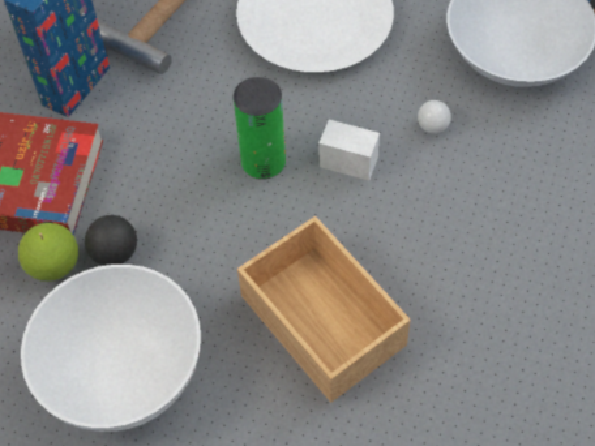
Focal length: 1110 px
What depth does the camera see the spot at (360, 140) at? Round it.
Looks like 1.3 meters.

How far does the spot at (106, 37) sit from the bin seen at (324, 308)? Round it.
Close to 0.5 meters.

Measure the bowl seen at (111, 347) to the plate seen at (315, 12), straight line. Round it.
About 0.5 meters apart.

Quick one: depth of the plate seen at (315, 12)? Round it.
It's about 1.4 meters away.

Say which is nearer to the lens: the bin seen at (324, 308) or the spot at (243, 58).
The nearer one is the bin seen at (324, 308).

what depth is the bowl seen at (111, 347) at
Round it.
Approximately 1.2 meters.

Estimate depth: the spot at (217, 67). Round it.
1.4 meters.

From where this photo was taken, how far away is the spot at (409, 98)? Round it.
1.4 meters or so.

